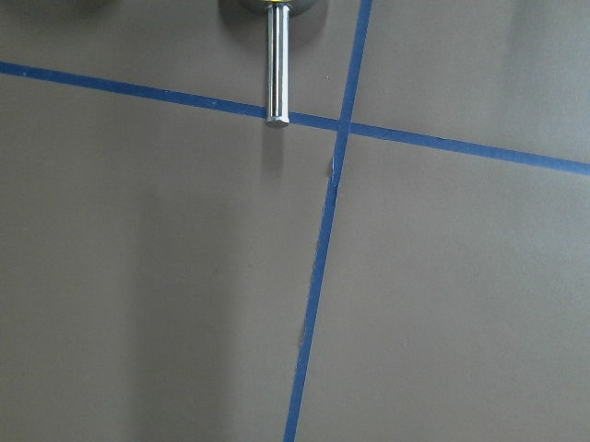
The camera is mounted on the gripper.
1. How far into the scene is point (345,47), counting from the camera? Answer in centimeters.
Point (345,47) sits about 38.3cm away.
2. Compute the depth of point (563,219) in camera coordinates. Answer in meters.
0.392m, roughly.
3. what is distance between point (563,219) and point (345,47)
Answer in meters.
About 0.255m apart.
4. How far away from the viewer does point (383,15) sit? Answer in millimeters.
Its depth is about 383mm.
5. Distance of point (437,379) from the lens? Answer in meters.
Maybe 0.393m.
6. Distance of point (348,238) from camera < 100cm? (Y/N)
Y
